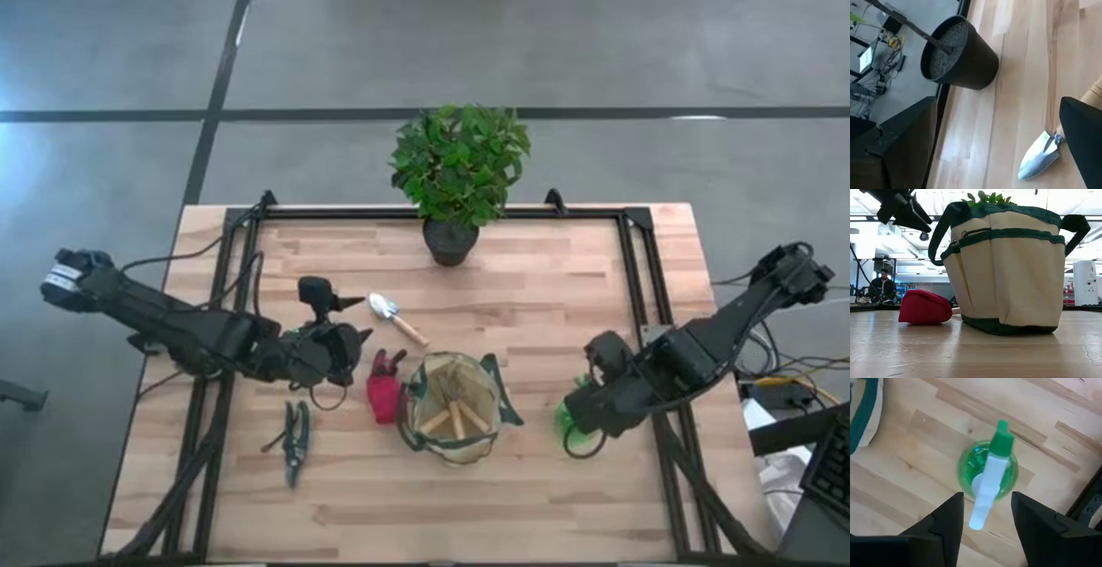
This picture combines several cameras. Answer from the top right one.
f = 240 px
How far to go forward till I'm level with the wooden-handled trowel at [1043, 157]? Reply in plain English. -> The wooden-handled trowel at [1043, 157] lies ahead of the gripper tips, along the gripper axis, by 6 inches.
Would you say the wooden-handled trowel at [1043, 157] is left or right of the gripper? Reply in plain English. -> To line up with the wooden-handled trowel at [1043, 157], the gripper must shift right.
